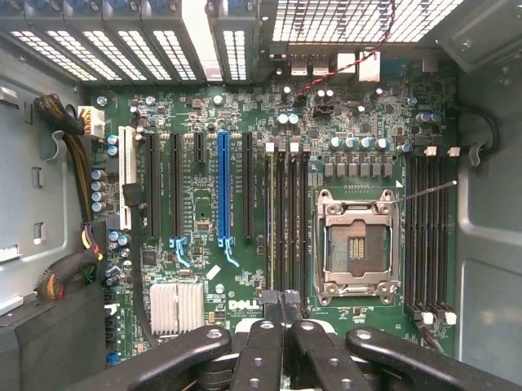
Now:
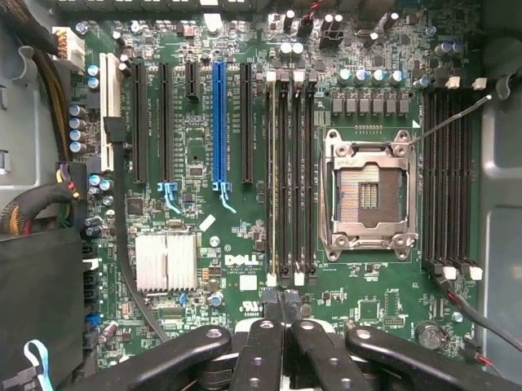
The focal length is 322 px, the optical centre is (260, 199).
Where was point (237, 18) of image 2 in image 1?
[239, 90]
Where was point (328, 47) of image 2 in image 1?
[320, 116]
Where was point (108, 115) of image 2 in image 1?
[126, 179]
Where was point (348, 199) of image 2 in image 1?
[338, 251]
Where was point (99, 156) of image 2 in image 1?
[118, 214]
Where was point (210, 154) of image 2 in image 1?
[215, 211]
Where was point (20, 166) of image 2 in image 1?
[52, 232]
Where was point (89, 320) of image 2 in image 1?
[109, 359]
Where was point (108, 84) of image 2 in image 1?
[126, 152]
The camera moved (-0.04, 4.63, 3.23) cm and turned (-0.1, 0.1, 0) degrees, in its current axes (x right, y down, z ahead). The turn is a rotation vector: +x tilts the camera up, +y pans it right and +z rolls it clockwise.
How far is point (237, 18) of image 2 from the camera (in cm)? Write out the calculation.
Match in image 1: (239, 90)
Lens distortion: small
Without the rotation = (239, 90) rotated by (0.1, -0.1, 0) degrees = (238, 89)
Parallax in y = 89 - 18 = 71 px
Pixels from centre = 89 - 199 = -110 px
Depth = (focal length * move down - pixels from centre * move ahead) / parallax = (322 * 4.63 - (-110) * 3.23) / 71 = (1490.86 - (-355.3)) / 71 = 1846.16 / 71 = 26.0 cm
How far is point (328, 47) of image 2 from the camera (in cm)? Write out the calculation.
Match in image 1: (320, 116)
Lens distortion: small
Without the rotation = (320, 116) rotated by (0.1, -0.1, 0) degrees = (319, 115)
Parallax in y = 115 - 47 = 68 px
Pixels from centre = 115 - 199 = -84 px
Depth = (focal length * move down - pixels from centre * move ahead) / parallax = (322 * 4.63 - (-84) * 3.23) / 68 = (1490.86 - (-271.32)) / 68 = 1762.18 / 68 = 25.9 cm
